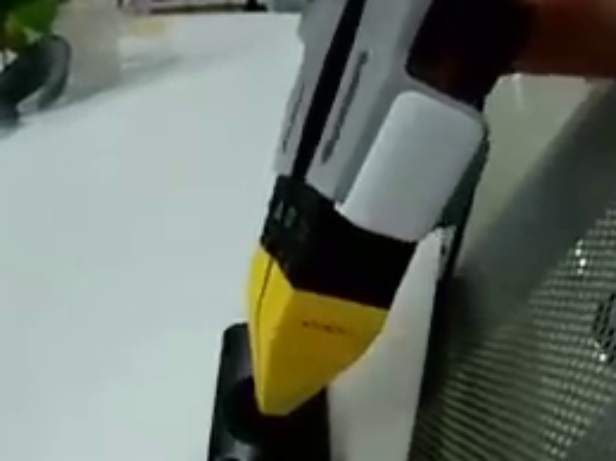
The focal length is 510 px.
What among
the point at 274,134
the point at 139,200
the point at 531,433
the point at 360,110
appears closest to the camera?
the point at 360,110

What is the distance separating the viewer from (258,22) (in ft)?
3.67

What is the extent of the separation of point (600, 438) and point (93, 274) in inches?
9.16

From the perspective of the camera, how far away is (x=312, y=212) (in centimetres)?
9.8

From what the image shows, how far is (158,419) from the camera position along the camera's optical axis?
0.16 meters

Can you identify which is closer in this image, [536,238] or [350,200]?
[350,200]

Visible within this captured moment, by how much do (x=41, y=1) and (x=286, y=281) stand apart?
0.59 metres

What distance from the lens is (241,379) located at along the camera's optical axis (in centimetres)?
14.8

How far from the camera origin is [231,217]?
291mm

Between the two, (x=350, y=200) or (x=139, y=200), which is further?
(x=139, y=200)

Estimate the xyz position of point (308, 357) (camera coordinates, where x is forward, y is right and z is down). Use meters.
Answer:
(0.111, 0.000, 0.029)

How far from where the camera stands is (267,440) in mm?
129

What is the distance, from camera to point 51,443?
0.496ft

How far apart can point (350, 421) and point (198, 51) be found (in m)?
0.75

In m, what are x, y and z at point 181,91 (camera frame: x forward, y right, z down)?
(0.547, -0.137, -0.164)

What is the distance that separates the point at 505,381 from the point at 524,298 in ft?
0.12

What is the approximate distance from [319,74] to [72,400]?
14.5cm

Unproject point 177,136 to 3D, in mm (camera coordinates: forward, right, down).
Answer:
(411, -107, -83)

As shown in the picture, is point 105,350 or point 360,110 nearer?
point 360,110

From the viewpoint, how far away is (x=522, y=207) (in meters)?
0.22

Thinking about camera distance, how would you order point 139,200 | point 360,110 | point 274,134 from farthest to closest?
1. point 274,134
2. point 139,200
3. point 360,110

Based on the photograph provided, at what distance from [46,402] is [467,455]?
0.523ft

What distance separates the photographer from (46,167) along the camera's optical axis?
36.7 cm
